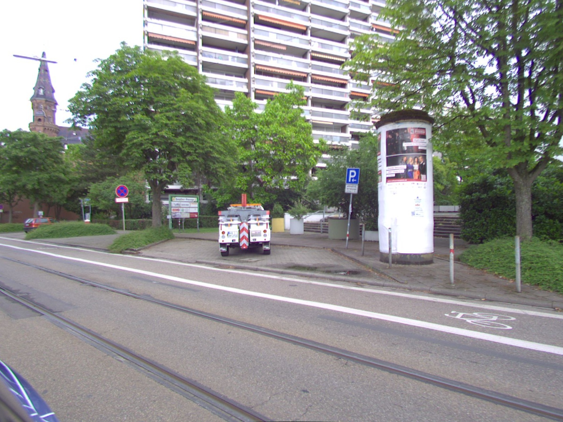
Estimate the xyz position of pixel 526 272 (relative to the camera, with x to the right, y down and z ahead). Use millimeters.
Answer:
(5235, 1269, 7264)

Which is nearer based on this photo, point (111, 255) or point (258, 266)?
point (258, 266)

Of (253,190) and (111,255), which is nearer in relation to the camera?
(111,255)

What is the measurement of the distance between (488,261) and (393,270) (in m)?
2.38

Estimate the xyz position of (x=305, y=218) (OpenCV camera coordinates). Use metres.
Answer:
(1.77, 0.51, 25.33)

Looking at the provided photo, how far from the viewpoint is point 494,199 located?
12.6 metres

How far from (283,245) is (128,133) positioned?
35.9ft

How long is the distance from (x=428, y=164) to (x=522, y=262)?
3315 mm

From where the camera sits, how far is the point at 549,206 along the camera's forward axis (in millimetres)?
11378

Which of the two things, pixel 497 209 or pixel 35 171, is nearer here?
pixel 497 209

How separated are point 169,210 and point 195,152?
55.4ft

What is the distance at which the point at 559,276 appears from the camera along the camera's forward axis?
6.51m

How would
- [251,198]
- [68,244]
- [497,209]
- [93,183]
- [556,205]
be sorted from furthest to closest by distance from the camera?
[93,183] > [251,198] > [68,244] > [497,209] > [556,205]

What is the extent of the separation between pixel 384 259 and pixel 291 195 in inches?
953

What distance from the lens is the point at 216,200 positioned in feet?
112

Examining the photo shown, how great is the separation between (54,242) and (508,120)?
2498cm

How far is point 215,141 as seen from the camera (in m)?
20.8

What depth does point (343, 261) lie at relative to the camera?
36.4 ft

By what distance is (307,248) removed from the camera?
1497cm

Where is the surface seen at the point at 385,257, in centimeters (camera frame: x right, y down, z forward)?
(298, 131, 995)

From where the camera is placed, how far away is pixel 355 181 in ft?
43.4

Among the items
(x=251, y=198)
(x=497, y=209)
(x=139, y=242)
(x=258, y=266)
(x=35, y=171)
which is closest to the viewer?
(x=258, y=266)

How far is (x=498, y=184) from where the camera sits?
41.5 ft
